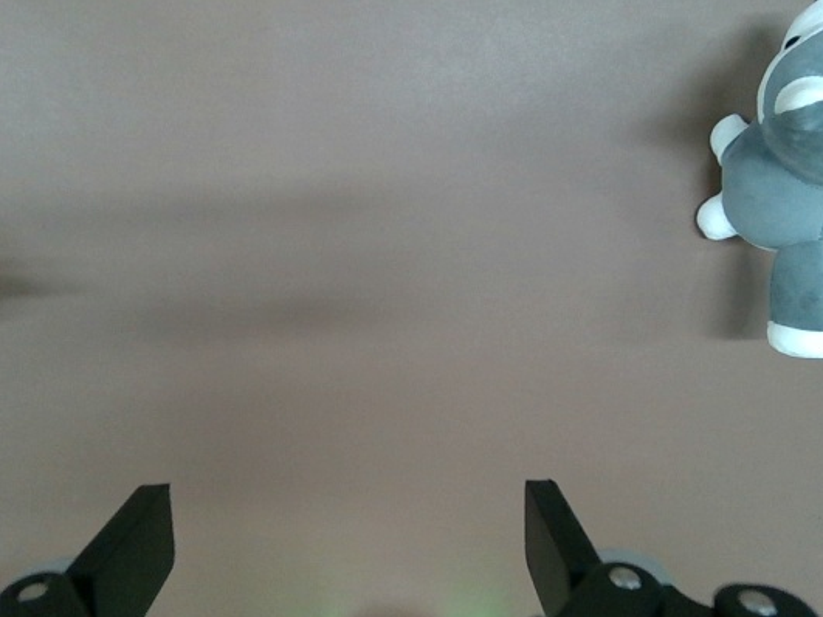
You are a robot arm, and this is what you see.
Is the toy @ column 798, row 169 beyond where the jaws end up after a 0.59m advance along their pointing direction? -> no
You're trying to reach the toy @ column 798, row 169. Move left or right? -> Easy: right.
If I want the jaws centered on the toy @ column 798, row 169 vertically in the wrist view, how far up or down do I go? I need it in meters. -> That's 0.104m up, gripper frame.
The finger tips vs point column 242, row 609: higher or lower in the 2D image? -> In the 2D image, the finger tips appear higher than point column 242, row 609.
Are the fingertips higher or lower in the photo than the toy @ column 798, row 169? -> In the photo, the fingertips appear lower than the toy @ column 798, row 169.
